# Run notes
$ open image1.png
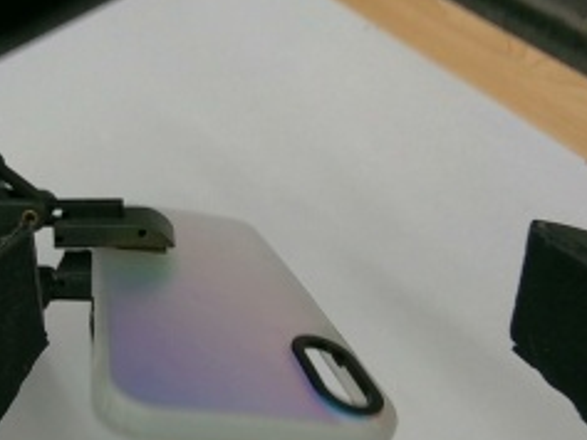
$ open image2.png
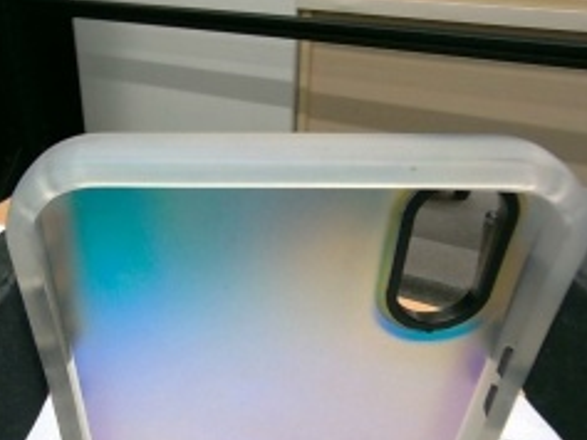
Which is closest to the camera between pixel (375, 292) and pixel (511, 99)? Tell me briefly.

Looks like pixel (375, 292).

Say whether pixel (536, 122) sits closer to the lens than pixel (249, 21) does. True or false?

False.

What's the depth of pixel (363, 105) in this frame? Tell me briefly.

Somewhere near 1462 millimetres.

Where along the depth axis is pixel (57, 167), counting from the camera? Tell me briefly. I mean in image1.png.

About 401 millimetres from the camera.

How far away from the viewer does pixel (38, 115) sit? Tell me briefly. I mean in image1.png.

Roughly 432 millimetres from the viewpoint.

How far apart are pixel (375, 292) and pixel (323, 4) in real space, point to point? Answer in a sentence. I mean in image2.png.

The distance is about 1347 millimetres.

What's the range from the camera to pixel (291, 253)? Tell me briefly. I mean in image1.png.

362 millimetres.

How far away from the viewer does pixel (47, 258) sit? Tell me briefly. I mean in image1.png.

Roughly 357 millimetres.

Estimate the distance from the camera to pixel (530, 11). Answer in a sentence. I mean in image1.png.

It's roughly 1474 millimetres from the lens.

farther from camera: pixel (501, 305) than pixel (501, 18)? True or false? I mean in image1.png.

False.

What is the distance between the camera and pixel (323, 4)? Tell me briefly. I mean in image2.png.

About 1312 millimetres from the camera.

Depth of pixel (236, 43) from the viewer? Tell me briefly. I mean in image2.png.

Maybe 1474 millimetres.

